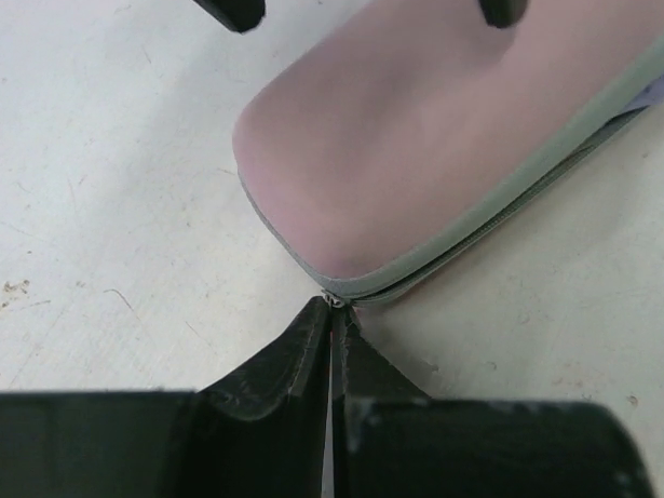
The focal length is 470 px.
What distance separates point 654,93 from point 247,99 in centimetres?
16.2

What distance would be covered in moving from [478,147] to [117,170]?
181 millimetres

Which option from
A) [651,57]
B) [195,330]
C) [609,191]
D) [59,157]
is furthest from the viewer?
[59,157]

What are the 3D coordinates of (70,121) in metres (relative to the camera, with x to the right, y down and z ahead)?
(-0.143, -0.070, 0.260)

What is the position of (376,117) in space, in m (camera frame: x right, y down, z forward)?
(0.012, -0.036, 0.129)

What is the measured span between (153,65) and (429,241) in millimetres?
208

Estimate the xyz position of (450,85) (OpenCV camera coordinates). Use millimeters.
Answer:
(32, -43, 123)

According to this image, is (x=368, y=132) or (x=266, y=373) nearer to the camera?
(x=266, y=373)

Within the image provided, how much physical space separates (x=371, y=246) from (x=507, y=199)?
0.04 meters

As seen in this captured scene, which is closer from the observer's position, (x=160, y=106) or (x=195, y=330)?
(x=195, y=330)

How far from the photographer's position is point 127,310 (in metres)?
0.19

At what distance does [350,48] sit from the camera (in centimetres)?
14.4

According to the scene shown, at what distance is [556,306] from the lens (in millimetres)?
138

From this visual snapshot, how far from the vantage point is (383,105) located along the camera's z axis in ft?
0.43

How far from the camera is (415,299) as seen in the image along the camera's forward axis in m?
0.15

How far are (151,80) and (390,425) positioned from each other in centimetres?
26.3

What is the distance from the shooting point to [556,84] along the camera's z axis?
0.376 feet

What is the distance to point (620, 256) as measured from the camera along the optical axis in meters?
0.14

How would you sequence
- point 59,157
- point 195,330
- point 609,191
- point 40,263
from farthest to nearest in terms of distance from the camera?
point 59,157, point 40,263, point 195,330, point 609,191

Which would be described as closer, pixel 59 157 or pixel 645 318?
pixel 645 318

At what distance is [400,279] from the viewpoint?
0.417 ft

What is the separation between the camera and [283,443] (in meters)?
0.06
